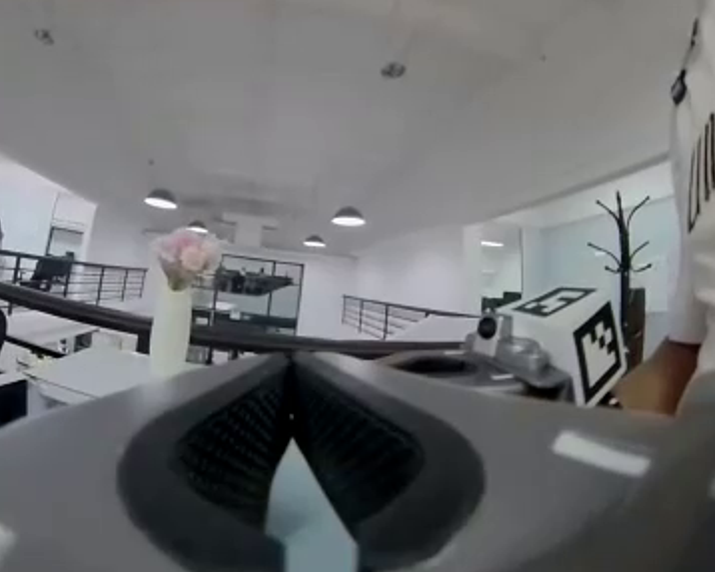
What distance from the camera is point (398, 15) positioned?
2.017 m

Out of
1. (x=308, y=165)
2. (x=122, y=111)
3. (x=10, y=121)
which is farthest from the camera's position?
(x=308, y=165)

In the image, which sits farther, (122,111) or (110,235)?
(110,235)

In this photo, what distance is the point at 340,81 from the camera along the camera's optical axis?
2.890 meters

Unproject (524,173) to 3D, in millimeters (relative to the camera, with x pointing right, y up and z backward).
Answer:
(1732, 1044, -2854)

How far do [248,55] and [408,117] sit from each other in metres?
2.177

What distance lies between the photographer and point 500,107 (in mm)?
2943

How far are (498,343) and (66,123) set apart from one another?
4.725 meters

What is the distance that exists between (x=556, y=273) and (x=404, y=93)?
3.400 metres

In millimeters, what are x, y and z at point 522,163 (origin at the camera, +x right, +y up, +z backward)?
(1731, 1150, -2851)

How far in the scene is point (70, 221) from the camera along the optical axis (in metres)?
3.941

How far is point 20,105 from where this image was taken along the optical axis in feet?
5.061

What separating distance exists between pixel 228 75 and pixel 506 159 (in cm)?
326.4

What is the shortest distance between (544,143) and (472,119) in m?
1.086

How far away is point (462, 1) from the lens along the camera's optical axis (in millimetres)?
1845

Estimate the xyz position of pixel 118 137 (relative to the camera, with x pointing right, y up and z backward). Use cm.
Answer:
(-377.7, 225.9, -342.0)

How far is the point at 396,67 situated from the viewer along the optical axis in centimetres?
197.2

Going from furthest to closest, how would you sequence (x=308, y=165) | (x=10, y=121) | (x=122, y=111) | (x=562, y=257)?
(x=308, y=165), (x=562, y=257), (x=122, y=111), (x=10, y=121)

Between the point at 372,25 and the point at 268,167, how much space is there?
3.395 metres

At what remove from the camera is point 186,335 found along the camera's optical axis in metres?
0.540

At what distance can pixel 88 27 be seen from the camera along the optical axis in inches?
59.31

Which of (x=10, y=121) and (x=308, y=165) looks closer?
(x=10, y=121)

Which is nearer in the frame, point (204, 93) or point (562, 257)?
point (204, 93)
